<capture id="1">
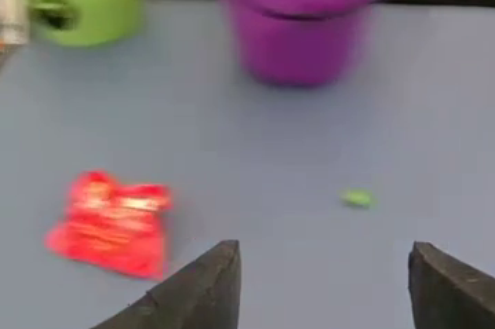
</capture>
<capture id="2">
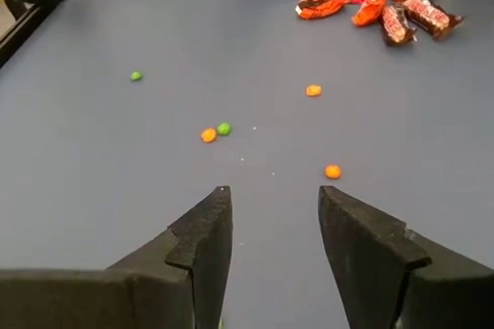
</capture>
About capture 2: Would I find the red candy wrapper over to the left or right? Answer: Right.
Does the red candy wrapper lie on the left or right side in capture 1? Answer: Left.
